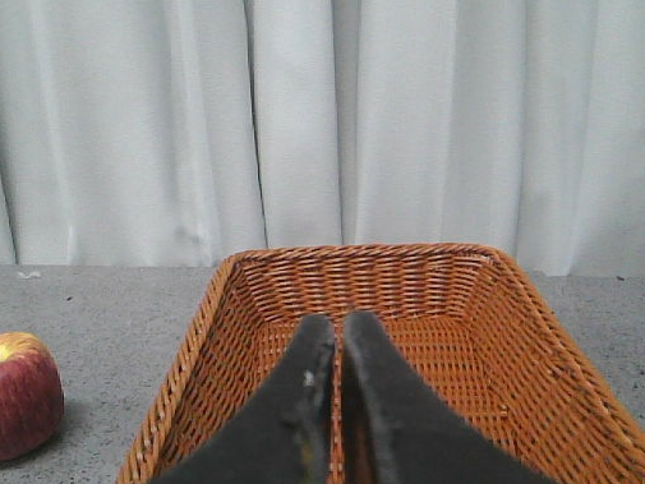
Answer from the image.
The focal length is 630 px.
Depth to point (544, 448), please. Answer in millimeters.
361

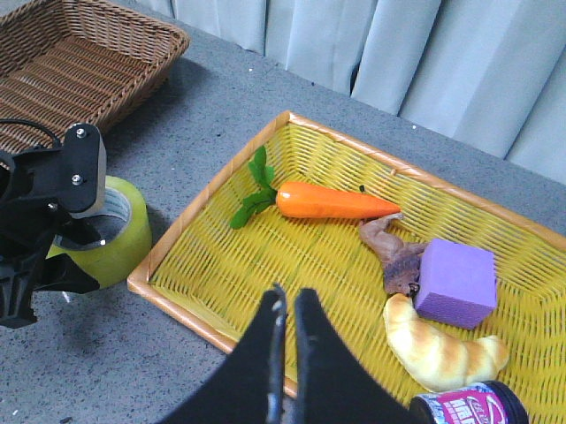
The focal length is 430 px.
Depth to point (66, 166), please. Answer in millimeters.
313

